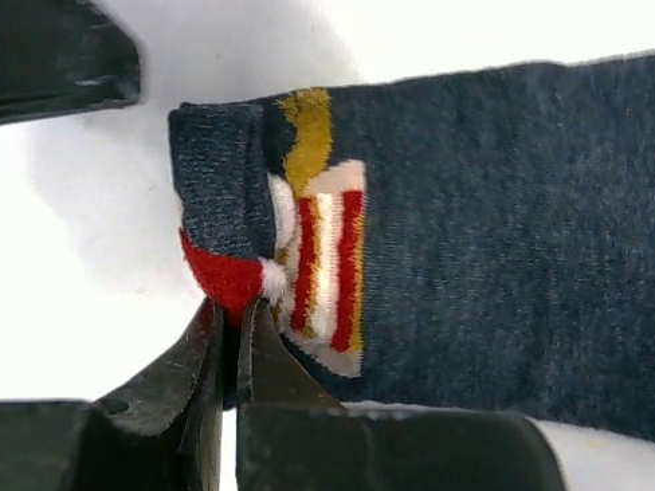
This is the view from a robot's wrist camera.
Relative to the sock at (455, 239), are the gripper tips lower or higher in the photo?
lower
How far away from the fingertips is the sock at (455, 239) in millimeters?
62
